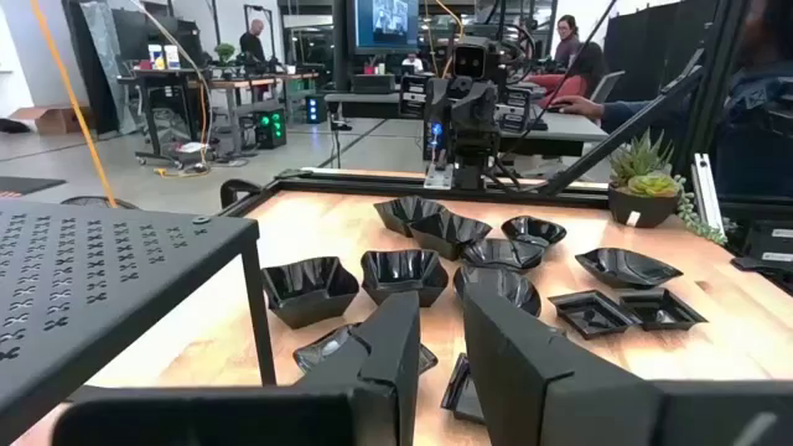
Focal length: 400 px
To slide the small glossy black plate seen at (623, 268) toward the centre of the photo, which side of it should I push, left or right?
Right.

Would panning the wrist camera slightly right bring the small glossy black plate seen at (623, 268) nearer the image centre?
Yes.

